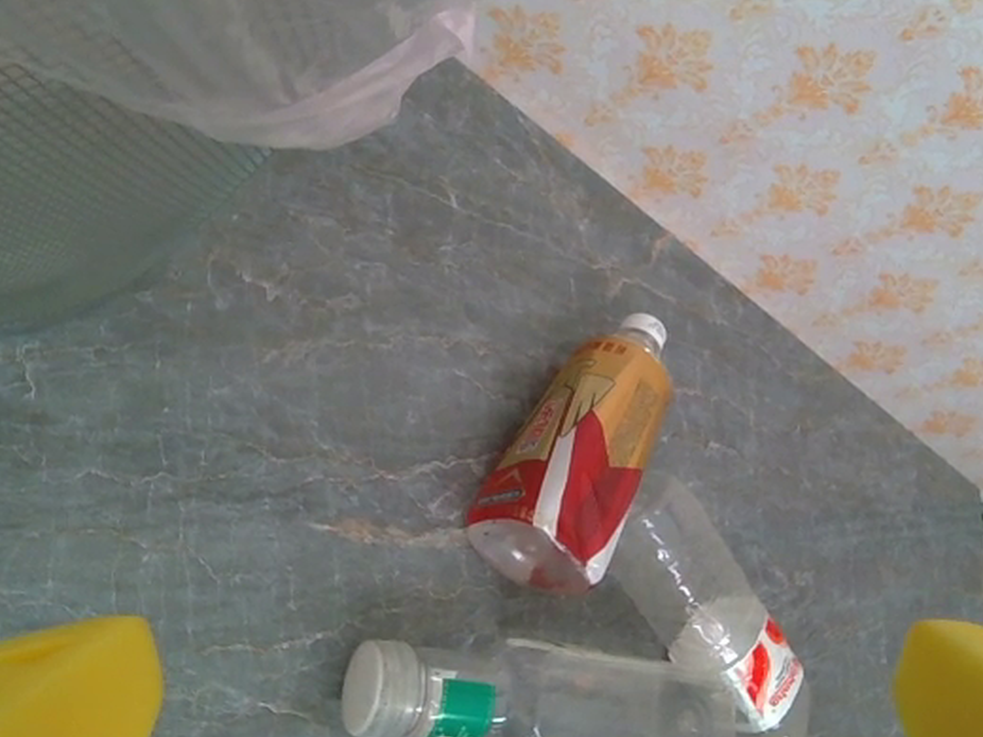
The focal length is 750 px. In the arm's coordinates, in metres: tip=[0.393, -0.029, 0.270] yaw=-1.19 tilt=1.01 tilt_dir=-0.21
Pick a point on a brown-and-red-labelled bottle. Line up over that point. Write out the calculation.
Brown-and-red-labelled bottle: pixel (549, 513)
Where the gripper would land: (86, 642)
Gap right in the picture ≈ 0.175 m
Gap up in the picture ≈ 0.057 m
Picture right, in the arm's axes = (cos(yaw), sin(yaw)) = (cos(-1.19), sin(-1.19)) = (0.372, -0.928)
Picture up, in the arm's axes = (-sin(yaw), cos(yaw)) = (0.928, 0.372)
Move = gap right * picture right + gap up * picture up = 0.175 * (0.372, -0.928) + 0.057 * (0.928, 0.372) = (0.118, -0.141) m
Goal = tip + move = (0.393, -0.029) + (0.118, -0.141) = (0.511, -0.170) m
Length of the move = sqrt(0.118^2 + (-0.141)^2) = 0.184 m
Lined up before the move (within 0.02 m)? 0.184 >= 0.02, so no
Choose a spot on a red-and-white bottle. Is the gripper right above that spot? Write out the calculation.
Red-and-white bottle: pixel (673, 565)
Where the gripper would land: (86, 642)
Gap right in the picture ≈ 0.277 m
Gap up in the picture ≈ 0.038 m
Picture right, in the arm's axes = (cos(yaw), sin(yaw)) = (cos(-1.19), sin(-1.19)) = (0.372, -0.928)
Picture up, in the arm's axes = (-sin(yaw), cos(yaw)) = (0.928, 0.372)
Move = gap right * picture right + gap up * picture up = 0.277 * (0.372, -0.928) + 0.038 * (0.928, 0.372) = (0.138, -0.243) m
Goal = tip + move = (0.393, -0.029) + (0.138, -0.243) = (0.531, -0.272) m
Length of the move = sqrt(0.138^2 + (-0.243)^2) = 0.279 m
Lined up (within 0.02 m)? 0.279 >= 0.02, so no
